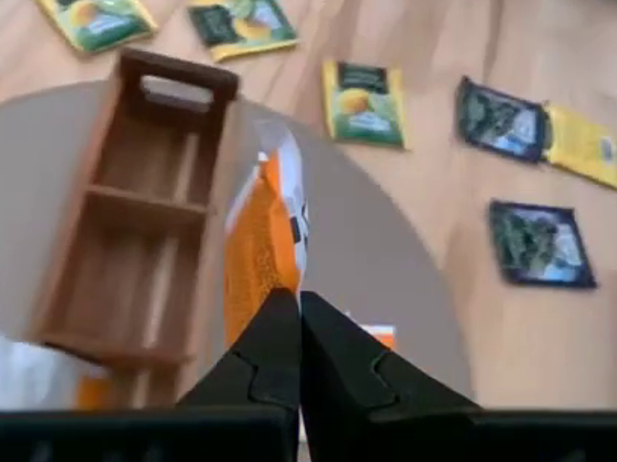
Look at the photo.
what depth is point (523, 9) at
Answer in cm.
Answer:
50.7
Distance, point (523, 9) to point (11, 20), in cm?
Answer:
46.3
Could you check if point (378, 206) is closer to the camera than 80cm? (yes/no)
Answer:
Yes
Guess how far point (50, 58) is from the lens. Answer in cm.
Answer:
31.8
